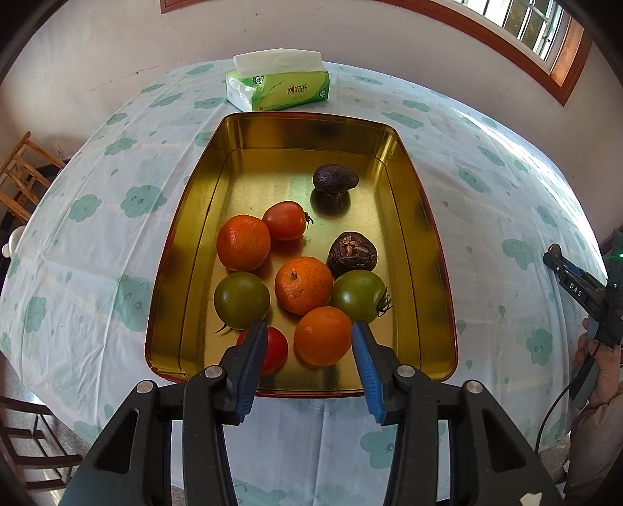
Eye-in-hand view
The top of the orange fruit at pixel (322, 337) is 0.036 m above the table.
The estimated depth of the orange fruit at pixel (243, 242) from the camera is 0.151 m.
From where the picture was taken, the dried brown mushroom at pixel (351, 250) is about 0.167 m away.
